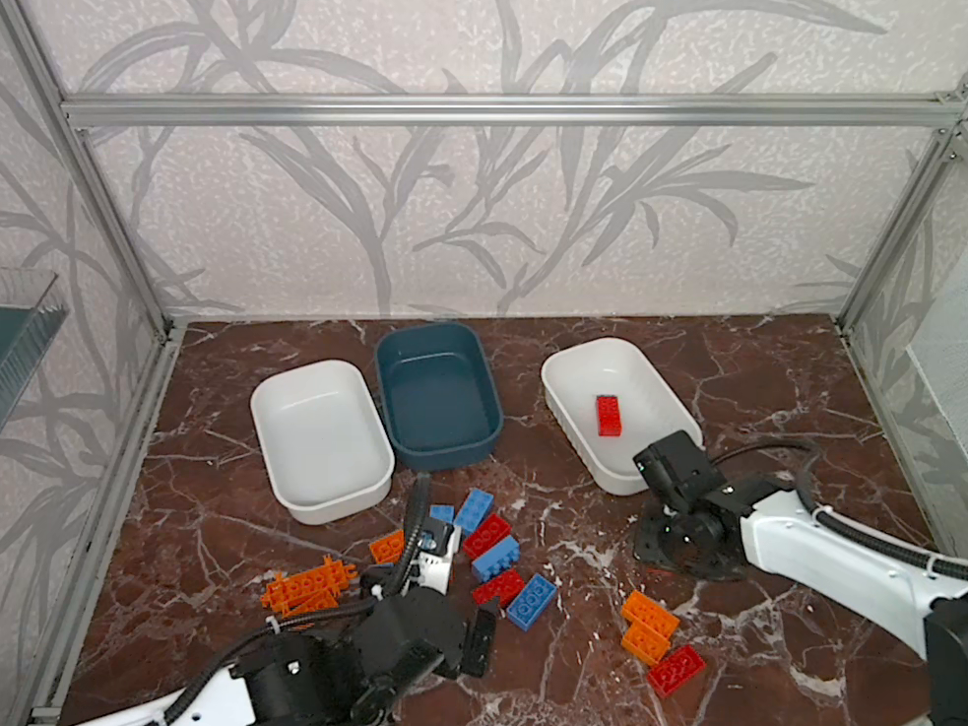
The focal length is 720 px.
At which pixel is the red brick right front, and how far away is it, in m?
(667, 675), 0.845 m
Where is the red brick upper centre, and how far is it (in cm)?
(494, 527), 96.4 cm
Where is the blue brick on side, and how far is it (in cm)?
(492, 561), 92.5 cm
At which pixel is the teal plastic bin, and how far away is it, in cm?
(443, 395), 109.9 cm
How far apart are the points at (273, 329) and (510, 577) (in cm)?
59.4
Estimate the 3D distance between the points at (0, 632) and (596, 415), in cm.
82.5
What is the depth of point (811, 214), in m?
1.12
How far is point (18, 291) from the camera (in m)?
0.89
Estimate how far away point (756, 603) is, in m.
0.92
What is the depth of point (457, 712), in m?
0.84
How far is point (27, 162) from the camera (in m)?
0.93
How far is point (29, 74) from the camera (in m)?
0.90
